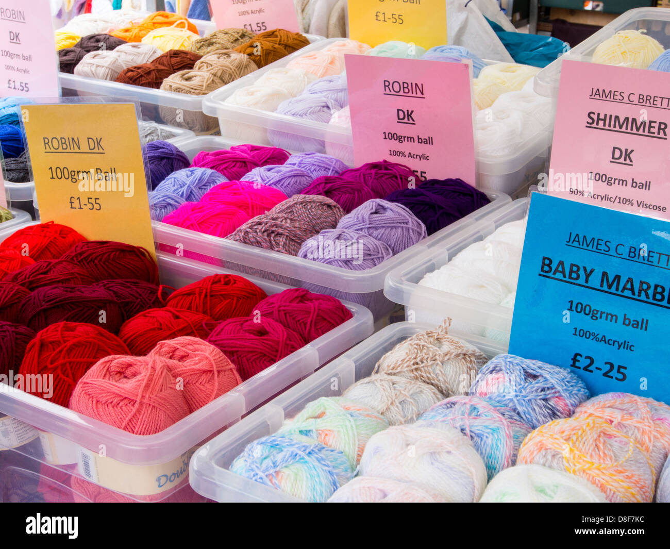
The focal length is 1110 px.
nearest pick (the blue yarn ball seen at (295, 466), the dark red yarn ball seen at (71, 308)): blue yarn ball
closer one (the clear plastic tub seen at (295, 265), the white yarn ball seen at (540, 486)): white yarn ball
